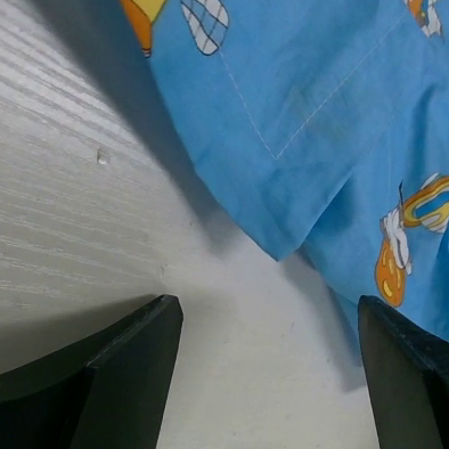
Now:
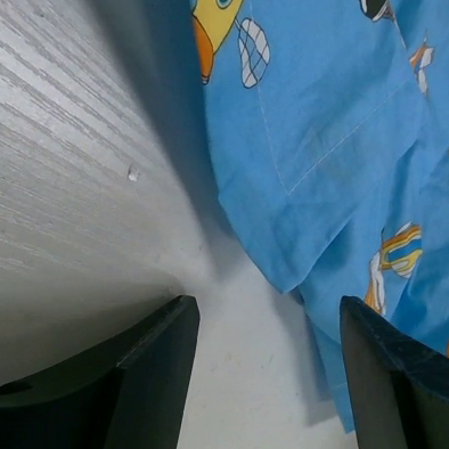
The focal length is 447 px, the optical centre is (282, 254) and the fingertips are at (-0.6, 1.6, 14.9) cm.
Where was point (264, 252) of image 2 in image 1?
[255, 221]
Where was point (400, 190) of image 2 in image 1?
[420, 140]
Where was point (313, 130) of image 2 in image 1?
[297, 89]
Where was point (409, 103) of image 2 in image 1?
[406, 44]
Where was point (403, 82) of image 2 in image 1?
[397, 23]
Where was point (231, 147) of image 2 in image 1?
[200, 118]
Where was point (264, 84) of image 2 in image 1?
[229, 49]
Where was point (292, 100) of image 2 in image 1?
[267, 61]
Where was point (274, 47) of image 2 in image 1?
[232, 7]
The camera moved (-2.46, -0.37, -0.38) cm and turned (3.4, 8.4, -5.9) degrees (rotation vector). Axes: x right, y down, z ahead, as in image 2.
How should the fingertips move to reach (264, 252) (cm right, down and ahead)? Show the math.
Same point in image 1: (255, 221)
Lens distortion: small
With the camera's turn undone = (255, 221) rotated by (-3.4, -8.4, 5.9) degrees = (191, 241)
Disparity in x = 191 - 264 = -73 px
Pixels from centre = 191 - 282 = -91 px
Depth = (focal length * move right - pixels from centre * move ahead) / disparity = (447 * (-2.46) - (-91) * (-0.38)) / (-73) = (-1099.62 - 34.58) / (-73) = -1134.2 / (-73) = 15.5 cm
Right of the camera = (x - centre x) * depth / focal length = (264 - 282) * 15.5 / 447 = -0.6 cm
Down from the camera = (y - centre y) * depth / focal length = (252 - 254) * 15.5 / 447 = -0.1 cm
From the fingertips = (right, down, depth) - fingertips = (-0.6, -0.1, 15.5) - (-0.6, 1.6, 14.9) = (0.0, -1.7, 0.6) cm
Between the fingers? no
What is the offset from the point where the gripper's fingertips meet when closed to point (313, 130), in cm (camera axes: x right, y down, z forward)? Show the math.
Same point in image 1: (297, 89)
Lens distortion: small
With the camera's turn undone = (297, 89) rotated by (-3.4, -8.4, 5.9) degrees = (247, 117)
Disparity in x = 247 - 313 = -66 px
Pixels from centre = 247 - 282 = -35 px
Depth = (focal length * move right - pixels from centre * move ahead) / disparity = (447 * (-2.46) - (-35) * (-0.38)) / (-66) = (-1099.62 - 13.3) / (-66) = -1112.92 / (-66) = 16.9 cm
Right of the camera = (x - centre x) * depth / focal length = (313 - 282) * 16.9 / 447 = 1.2 cm
Down from the camera = (y - centre y) * depth / focal length = (130 - 254) * 16.9 / 447 = -4.7 cm
From the fingertips = (right, down, depth) - fingertips = (1.2, -4.7, 16.9) - (-0.6, 1.6, 14.9) = (1.8, -6.3, 2.0) cm
Between the fingers? no
